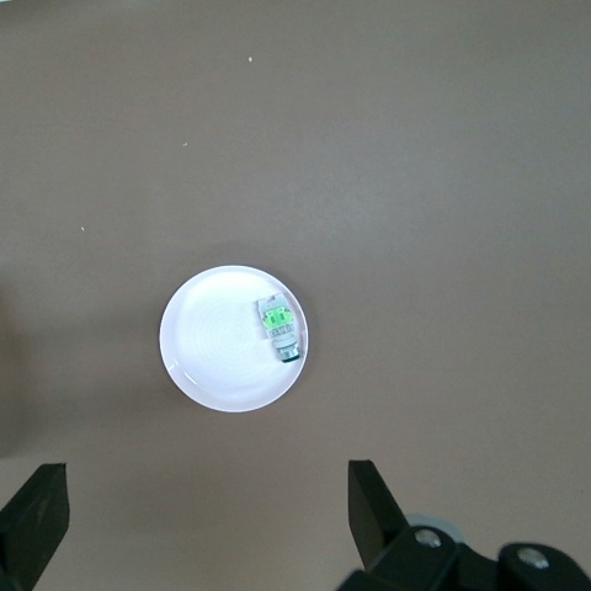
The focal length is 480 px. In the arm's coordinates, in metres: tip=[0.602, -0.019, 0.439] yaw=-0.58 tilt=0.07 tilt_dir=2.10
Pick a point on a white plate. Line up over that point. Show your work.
White plate: pixel (221, 360)
Spot straight below the gripper: (250, 315)
Error right in the picture ≈ -0.038 m
Error up in the picture ≈ -0.056 m
Picture right, in the arm's axes = (cos(yaw), sin(yaw)) = (cos(-0.58), sin(-0.58)) = (0.836, -0.548)
Picture up, in the arm's axes = (-sin(yaw), cos(yaw)) = (0.548, 0.836)
Move = error right * picture right + error up * picture up = -0.038 * (0.836, -0.548) + (-0.056) * (0.548, 0.836) = (-0.062, -0.026) m
Target = tip + move = (0.602, -0.019) + (-0.062, -0.026) = (0.540, -0.045) m
Length of the move = sqrt((-0.062)^2 + (-0.026)^2) = 0.067 m
Lined up already (within 0.02 m)? 0.067 >= 0.02, so no
